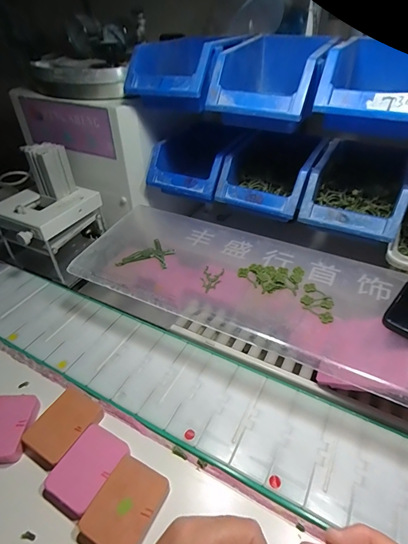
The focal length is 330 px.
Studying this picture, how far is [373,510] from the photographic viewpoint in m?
0.307

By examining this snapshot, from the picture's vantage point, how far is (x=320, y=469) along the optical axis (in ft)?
1.084

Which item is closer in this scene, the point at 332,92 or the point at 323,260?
the point at 332,92

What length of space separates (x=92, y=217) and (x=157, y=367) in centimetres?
29.8

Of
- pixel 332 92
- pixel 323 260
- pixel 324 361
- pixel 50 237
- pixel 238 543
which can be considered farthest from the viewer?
pixel 50 237

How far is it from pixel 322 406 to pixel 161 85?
45.2 cm

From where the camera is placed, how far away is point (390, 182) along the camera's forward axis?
1.503ft

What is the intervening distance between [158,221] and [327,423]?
1.234 ft

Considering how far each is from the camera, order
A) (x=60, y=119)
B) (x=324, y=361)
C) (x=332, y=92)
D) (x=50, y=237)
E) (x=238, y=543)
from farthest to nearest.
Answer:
1. (x=60, y=119)
2. (x=50, y=237)
3. (x=332, y=92)
4. (x=324, y=361)
5. (x=238, y=543)

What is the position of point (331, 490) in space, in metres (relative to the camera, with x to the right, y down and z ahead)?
(0.121, 0.208, 0.317)

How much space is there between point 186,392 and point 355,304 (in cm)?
21.9

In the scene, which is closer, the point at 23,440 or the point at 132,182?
the point at 23,440

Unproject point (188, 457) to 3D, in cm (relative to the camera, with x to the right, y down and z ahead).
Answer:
(-1.6, 19.4, 34.8)

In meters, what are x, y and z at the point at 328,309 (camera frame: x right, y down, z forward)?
(0.136, 0.041, 0.364)

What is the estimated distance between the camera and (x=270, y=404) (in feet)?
1.255

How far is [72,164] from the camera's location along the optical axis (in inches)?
21.88

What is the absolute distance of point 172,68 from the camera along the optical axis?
0.532 meters

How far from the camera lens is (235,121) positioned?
0.442 m

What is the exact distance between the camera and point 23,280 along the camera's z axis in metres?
0.555

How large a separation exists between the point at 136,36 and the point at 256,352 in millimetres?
528

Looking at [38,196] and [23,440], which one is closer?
[23,440]

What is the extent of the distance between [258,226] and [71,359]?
0.436 metres

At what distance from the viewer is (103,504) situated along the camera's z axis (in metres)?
0.303
